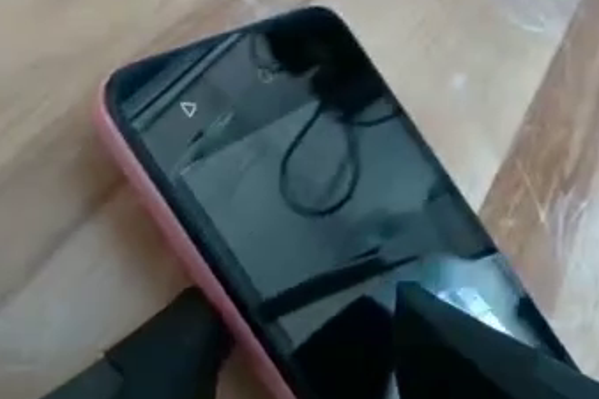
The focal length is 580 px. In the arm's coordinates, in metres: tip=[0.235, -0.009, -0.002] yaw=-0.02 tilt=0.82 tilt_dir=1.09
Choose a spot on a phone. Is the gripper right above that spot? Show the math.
Phone: pixel (303, 210)
Going straight down, the gripper lands at: (307, 315)
Offset right in the image ≈ -0.008 m
Offset up in the image ≈ 0.016 m
Image right, in the arm's axes = (cos(yaw), sin(yaw)) = (cos(-0.02), sin(-0.02)) = (1.000, -0.020)
Image up, in the arm's axes = (-sin(yaw), cos(yaw)) = (0.020, 1.000)
Move = offset right × image right + offset up × image up = -0.008 × (1.000, -0.020) + 0.016 × (0.020, 1.000) = (-0.008, 0.016) m
New position = tip + move = (0.235, -0.009) + (-0.008, 0.016) = (0.227, 0.007) m
Length of the move = √((-0.008)² + 0.016²) = 0.018 m
Lined up (within 0.02 m)? 0.018 < 0.02, so yes
